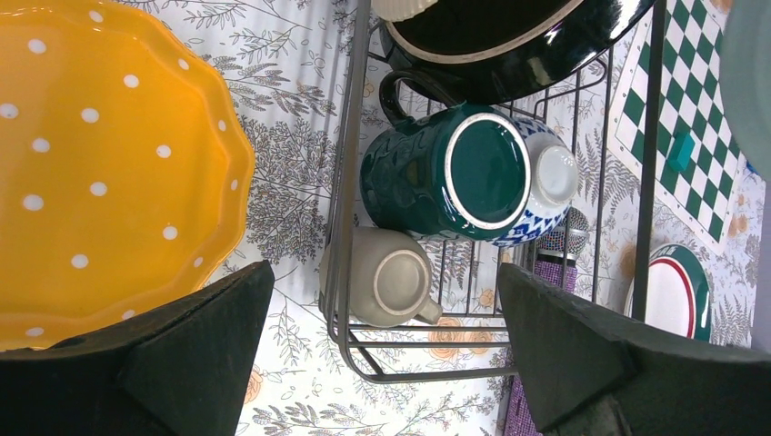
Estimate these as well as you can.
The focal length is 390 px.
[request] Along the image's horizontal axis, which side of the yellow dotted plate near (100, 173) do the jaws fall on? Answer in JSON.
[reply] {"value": "right"}
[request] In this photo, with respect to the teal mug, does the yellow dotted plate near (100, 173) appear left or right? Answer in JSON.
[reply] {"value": "left"}
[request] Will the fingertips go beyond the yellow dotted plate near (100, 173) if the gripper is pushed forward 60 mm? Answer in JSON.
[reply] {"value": false}
